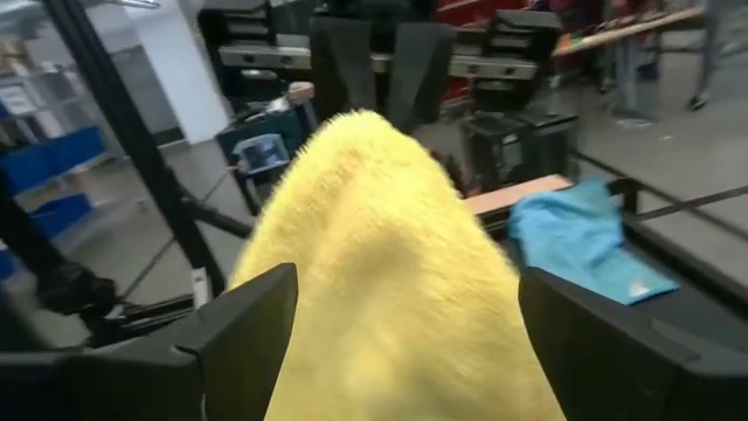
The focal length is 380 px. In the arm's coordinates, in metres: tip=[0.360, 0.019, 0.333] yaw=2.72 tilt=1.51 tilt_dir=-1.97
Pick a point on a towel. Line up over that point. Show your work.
Towel: at (386, 235)
Going straight down, the gripper lands at: (419, 303)
Offset right in the picture ≈ -0.005 m
Offset up in the picture ≈ 0.013 m
Picture right, in the arm's axes = (cos(yaw), sin(yaw)) = (cos(2.72), sin(2.72)) = (-0.912, 0.409)
Picture up, in the arm's axes = (-sin(yaw), cos(yaw)) = (-0.409, -0.912)
Move = offset right × picture right + offset up × picture up = -0.005 × (-0.912, 0.409) + 0.013 × (-0.409, -0.912) = (-0.001, -0.014) m
New position = tip + move = (0.360, 0.019) + (-0.001, -0.014) = (0.359, 0.005) m
Length of the move = √((-0.001)² + (-0.014)²) = 0.014 m
Lined up before the move (within 0.02 m)? 0.014 < 0.02, so yes
